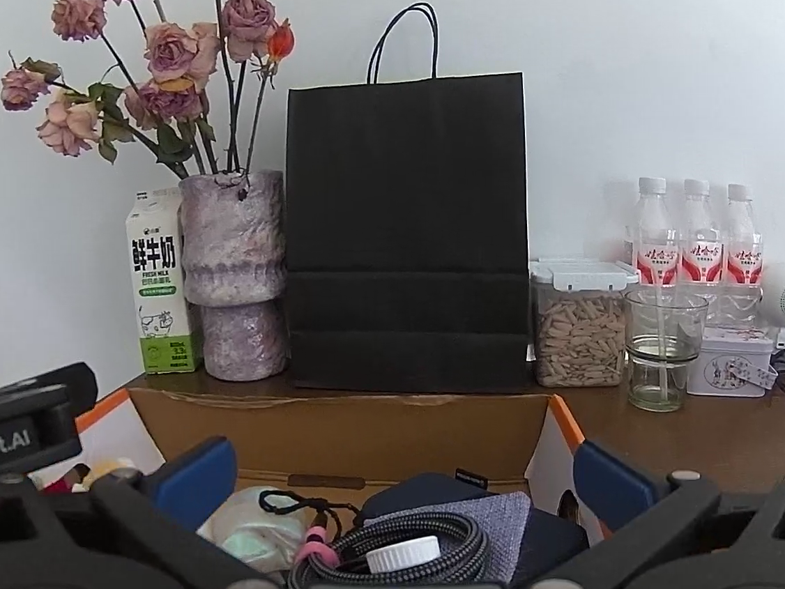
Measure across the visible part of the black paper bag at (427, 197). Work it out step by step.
Actual size ≈ 24.6 cm
Endpoints: (286, 197), (526, 197)
Size in pixels = 526 − 286 = 240 px
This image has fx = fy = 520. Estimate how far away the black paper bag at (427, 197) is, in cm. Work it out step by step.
Depth = focal length × actual size / size in pixels = 520 × 24.6 / 240 = 53.3 cm
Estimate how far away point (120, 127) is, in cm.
48.6
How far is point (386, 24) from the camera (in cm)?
56.1
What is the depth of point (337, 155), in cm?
51.8
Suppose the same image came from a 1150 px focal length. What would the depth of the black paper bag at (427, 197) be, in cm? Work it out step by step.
Depth = focal length × actual size / size in pixels = 1150 × 24.6 / 240 = 117.9 cm
